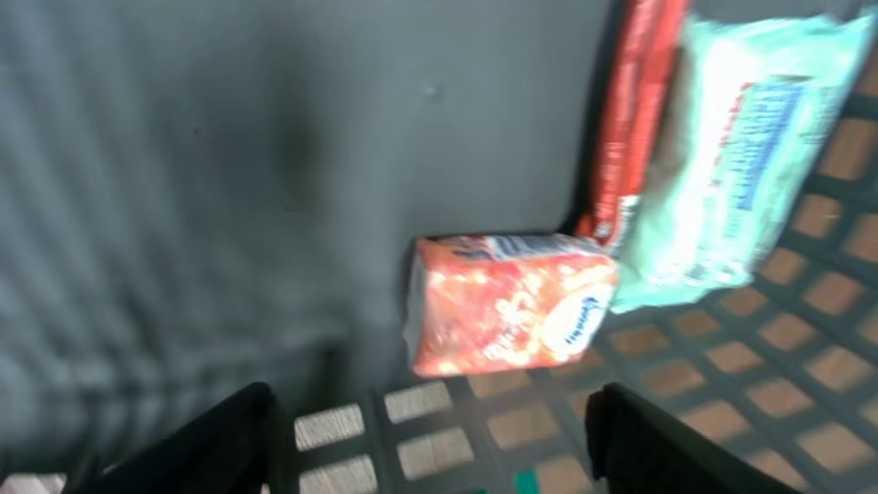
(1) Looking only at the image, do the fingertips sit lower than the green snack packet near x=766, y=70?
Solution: Yes.
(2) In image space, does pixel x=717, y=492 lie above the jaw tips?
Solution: No.
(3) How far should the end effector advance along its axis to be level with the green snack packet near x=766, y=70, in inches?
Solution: Roughly 3.6 inches.
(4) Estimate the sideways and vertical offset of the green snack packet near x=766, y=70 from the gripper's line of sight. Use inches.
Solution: The move is 4.4 inches to the right and 2.4 inches up.
